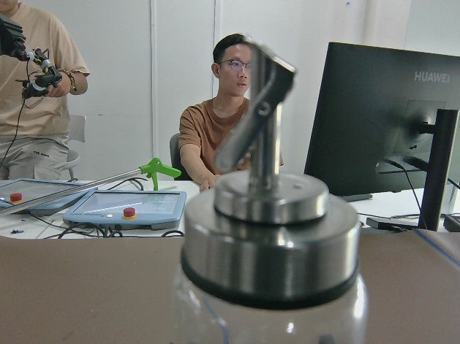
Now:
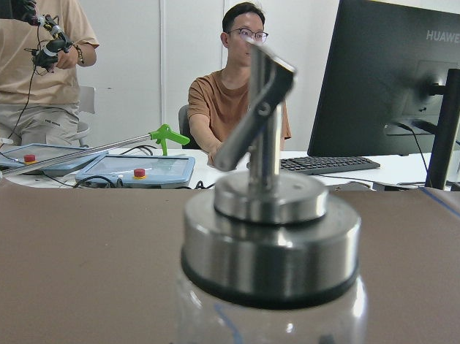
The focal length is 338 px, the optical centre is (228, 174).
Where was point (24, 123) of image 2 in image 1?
[12, 154]
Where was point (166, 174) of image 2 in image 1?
[157, 213]
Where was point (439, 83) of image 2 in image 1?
[429, 122]
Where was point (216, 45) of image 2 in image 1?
[207, 73]
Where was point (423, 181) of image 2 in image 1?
[417, 215]
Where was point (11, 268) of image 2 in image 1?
out of view
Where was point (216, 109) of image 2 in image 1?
[208, 138]
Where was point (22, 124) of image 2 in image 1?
[10, 156]
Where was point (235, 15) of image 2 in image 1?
[225, 46]
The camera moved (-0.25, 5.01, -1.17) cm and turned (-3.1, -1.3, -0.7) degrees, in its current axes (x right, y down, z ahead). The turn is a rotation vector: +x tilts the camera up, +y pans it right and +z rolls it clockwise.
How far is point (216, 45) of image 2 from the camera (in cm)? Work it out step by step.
Same point in image 1: (207, 73)
Lens distortion: small
Without the rotation = (207, 73) rotated by (3.1, 1.3, 0.7) degrees = (216, 53)
Disparity in y = 53 - 45 = 8 px, too small to triangulate
Depth by eye: about 234.1 cm
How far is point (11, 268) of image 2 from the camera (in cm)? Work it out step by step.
Same point in image 1: out of view, so can't triangulate
Depth by eye: about 37.1 cm
